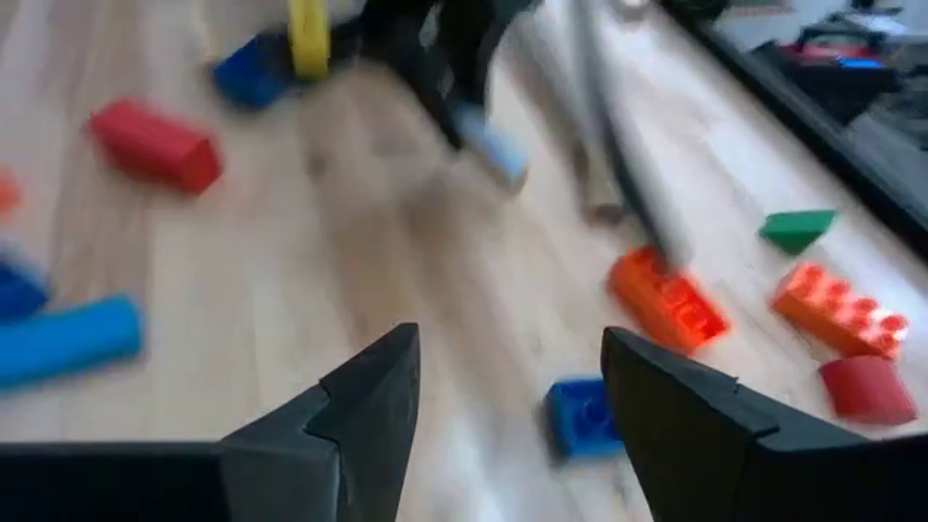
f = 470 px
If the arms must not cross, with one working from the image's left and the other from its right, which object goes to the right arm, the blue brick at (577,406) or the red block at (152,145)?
the blue brick

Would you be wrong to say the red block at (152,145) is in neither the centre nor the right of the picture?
no

